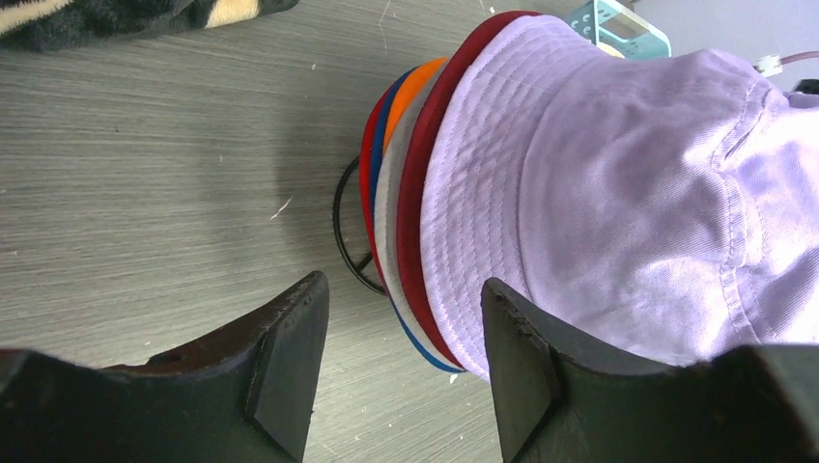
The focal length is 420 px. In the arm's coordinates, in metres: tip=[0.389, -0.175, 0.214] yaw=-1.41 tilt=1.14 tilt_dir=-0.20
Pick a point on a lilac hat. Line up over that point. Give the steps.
Lilac hat: at (618, 193)
Going straight down, the gripper lands at: (242, 290)
Offset right in the image: about 0.073 m
Offset up in the image: about 0.036 m
Image right, in the arm's axes = (cos(yaw), sin(yaw)) = (cos(-1.41), sin(-1.41)) = (0.160, -0.987)
Image up, in the arm's axes = (-sin(yaw), cos(yaw)) = (0.987, 0.160)
Move = offset right * image right + offset up * image up = 0.073 * (0.160, -0.987) + 0.036 * (0.987, 0.160) = (0.047, -0.066) m
Goal = tip + move = (0.389, -0.175) + (0.047, -0.066) = (0.436, -0.241) m
Length of the move = sqrt(0.047^2 + (-0.066)^2) = 0.081 m
Already lined up (within 0.02 m)? 0.081 >= 0.02, so no
